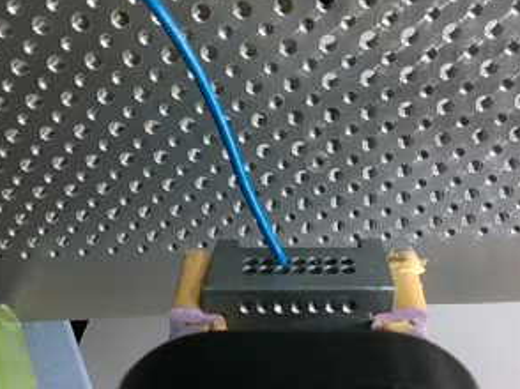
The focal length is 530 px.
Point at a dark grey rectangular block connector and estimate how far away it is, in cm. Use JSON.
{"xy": [324, 294], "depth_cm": 10.8}
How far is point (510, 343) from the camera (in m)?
0.87
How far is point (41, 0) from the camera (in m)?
0.25
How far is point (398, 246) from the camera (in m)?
0.34
